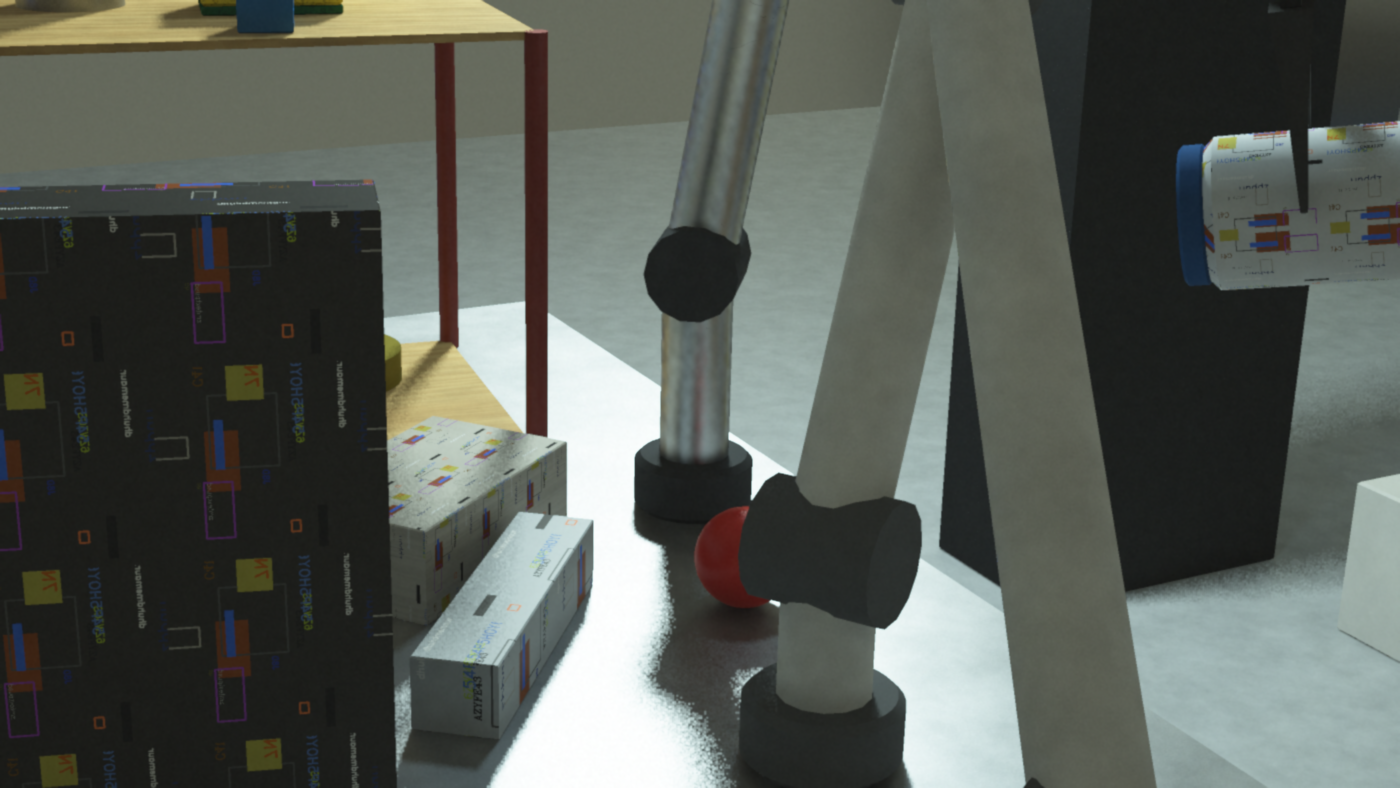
the box near (502, 627) depth estimate = 99.0 cm.
the jar near (1265, 219) distance to camera = 111.0 cm.
more remote of the spot at (1259, 502) and the spot at (528, 457) = The spot at (1259, 502).
